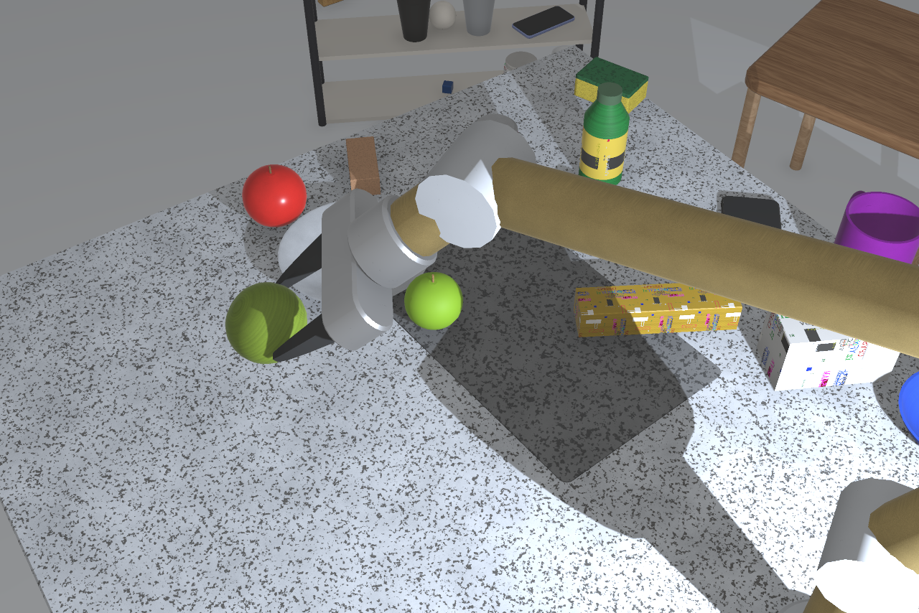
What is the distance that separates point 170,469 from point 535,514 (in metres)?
0.366

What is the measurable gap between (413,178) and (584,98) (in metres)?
0.290

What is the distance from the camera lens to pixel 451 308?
1.153 meters

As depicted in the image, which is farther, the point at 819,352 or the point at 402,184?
the point at 402,184

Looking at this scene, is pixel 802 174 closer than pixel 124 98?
Yes

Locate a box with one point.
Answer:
[652, 310]

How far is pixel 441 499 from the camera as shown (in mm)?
1036

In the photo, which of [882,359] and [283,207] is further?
[283,207]

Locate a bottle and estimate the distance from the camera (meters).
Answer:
[604,136], 1.297 meters

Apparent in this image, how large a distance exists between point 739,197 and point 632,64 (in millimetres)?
1588

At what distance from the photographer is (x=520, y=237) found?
1.291 m

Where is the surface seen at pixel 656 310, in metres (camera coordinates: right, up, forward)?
(0.215, -0.004, 1.156)

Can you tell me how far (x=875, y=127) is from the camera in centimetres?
188.6

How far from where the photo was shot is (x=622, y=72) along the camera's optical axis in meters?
1.475

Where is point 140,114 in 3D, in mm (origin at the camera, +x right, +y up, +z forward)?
(-808, 486, 2689)

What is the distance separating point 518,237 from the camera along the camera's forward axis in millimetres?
1291

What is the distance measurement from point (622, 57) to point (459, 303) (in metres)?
1.870

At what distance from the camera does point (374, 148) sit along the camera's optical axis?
4.499 feet

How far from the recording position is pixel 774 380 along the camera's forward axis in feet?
3.690
